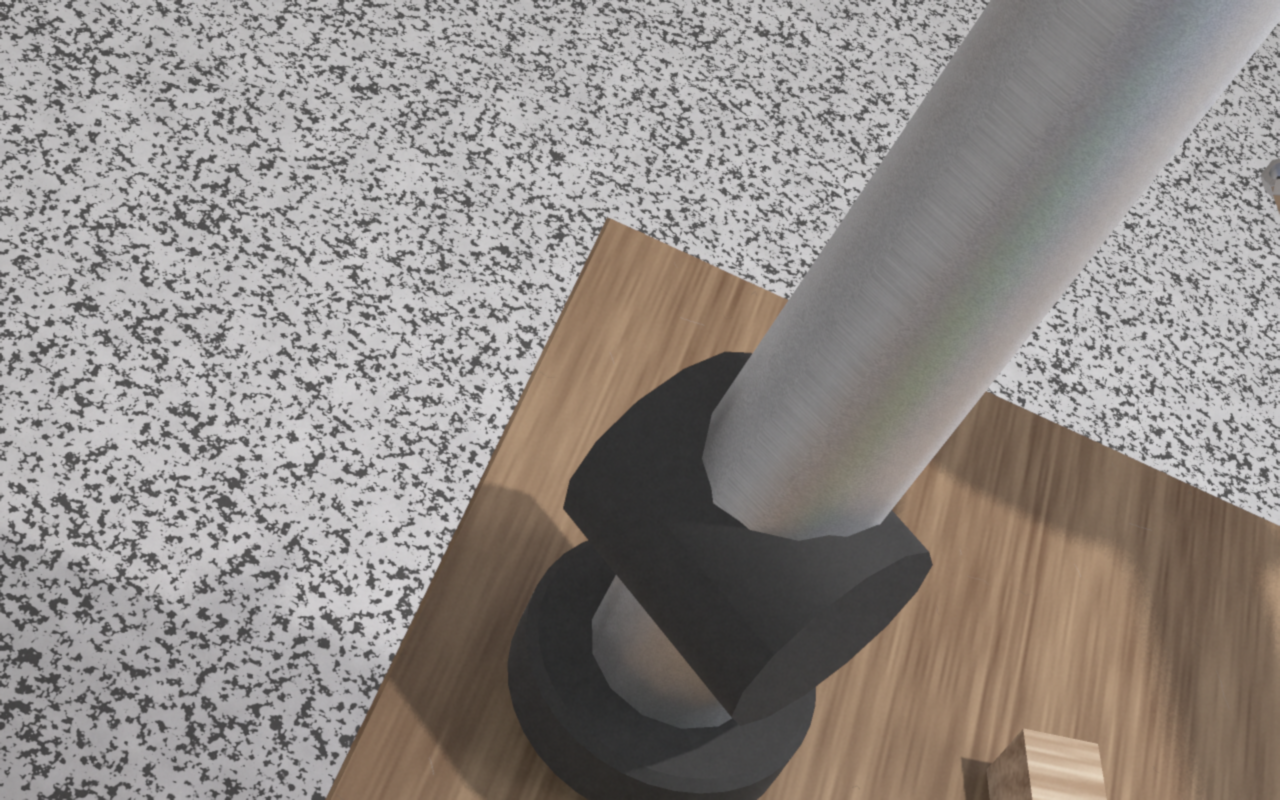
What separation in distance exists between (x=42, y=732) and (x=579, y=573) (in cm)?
88.5

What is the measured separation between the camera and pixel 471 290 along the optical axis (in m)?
1.98

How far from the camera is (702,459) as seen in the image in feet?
2.22

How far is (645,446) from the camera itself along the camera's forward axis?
68.4cm

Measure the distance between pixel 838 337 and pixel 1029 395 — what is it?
1.58 meters

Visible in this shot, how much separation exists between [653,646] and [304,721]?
94.0cm

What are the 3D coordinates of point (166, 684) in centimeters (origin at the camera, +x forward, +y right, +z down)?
(157.9, -39.0, 23.4)

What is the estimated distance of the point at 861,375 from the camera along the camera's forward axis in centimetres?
61.8

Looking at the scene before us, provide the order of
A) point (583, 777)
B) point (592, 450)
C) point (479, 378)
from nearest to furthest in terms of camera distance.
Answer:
point (592, 450) < point (583, 777) < point (479, 378)

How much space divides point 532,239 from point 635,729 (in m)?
1.36

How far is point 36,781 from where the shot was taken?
1489 mm

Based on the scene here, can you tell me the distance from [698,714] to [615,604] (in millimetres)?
53

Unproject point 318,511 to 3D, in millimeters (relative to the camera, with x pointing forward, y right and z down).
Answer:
(1741, -292, 101)

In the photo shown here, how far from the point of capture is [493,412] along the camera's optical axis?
188.5 cm

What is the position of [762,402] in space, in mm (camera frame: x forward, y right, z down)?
(649, 41, 1)

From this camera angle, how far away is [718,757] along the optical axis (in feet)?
2.43

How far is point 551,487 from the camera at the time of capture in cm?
84.9

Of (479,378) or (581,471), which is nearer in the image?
(581,471)

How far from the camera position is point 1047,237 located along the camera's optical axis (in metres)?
0.58

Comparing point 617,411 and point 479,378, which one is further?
point 479,378

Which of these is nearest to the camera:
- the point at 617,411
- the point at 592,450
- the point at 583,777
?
the point at 592,450

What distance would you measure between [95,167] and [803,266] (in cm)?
77.8
